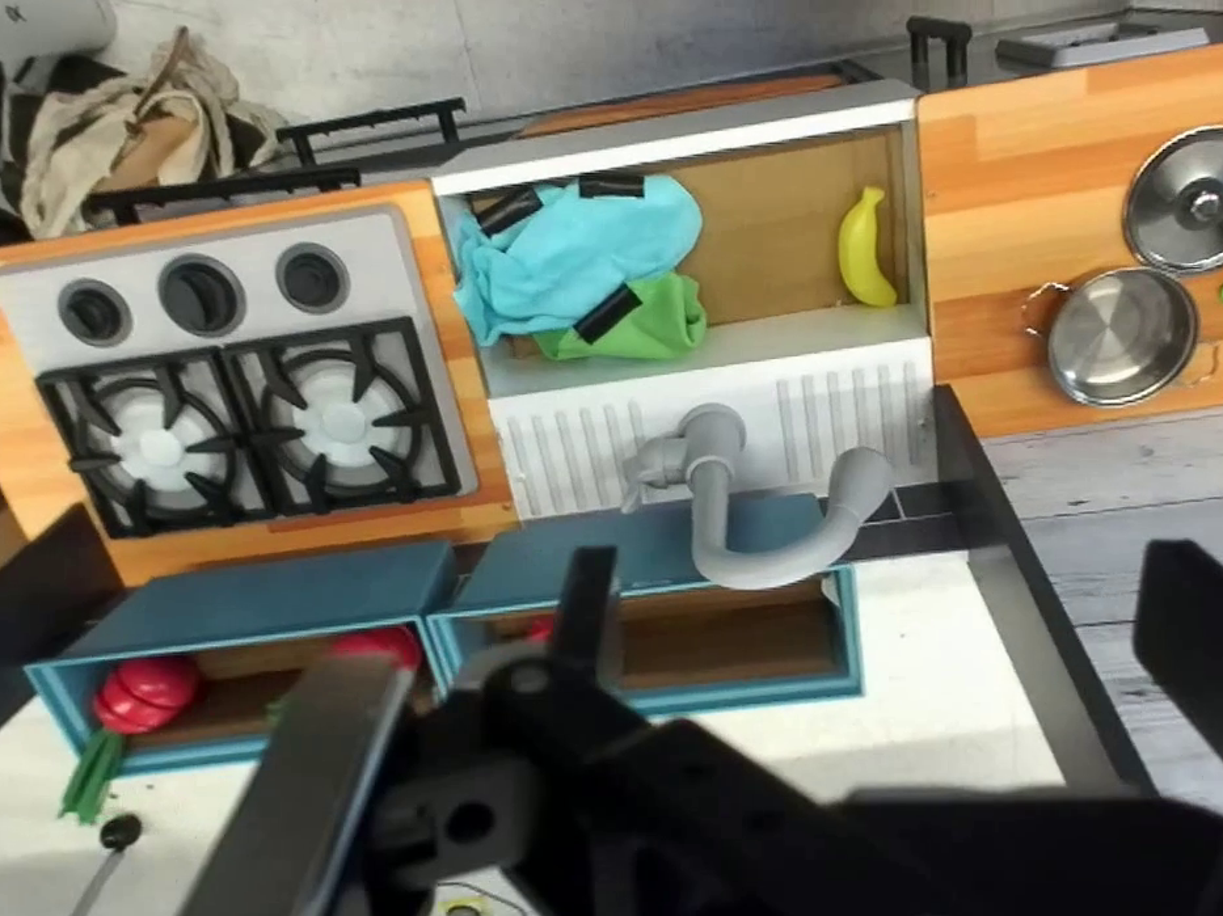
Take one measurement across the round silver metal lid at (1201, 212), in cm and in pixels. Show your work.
Actual size ~ 9.1 cm
Opposite edges: (1201, 129), (1201, 271)
Size in the image = 271 - 129 = 142 px
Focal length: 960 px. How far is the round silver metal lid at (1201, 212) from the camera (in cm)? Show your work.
Distance = focal length * actual size / size in the image = 960 * 9.1 / 142 = 61.5 cm
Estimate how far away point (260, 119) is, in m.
1.23
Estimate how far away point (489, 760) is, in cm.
11.0
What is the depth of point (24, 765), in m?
0.88
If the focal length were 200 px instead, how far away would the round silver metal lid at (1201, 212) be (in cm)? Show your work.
Distance = focal length * actual size / size in the image = 200 * 9.1 / 142 = 12.8 cm
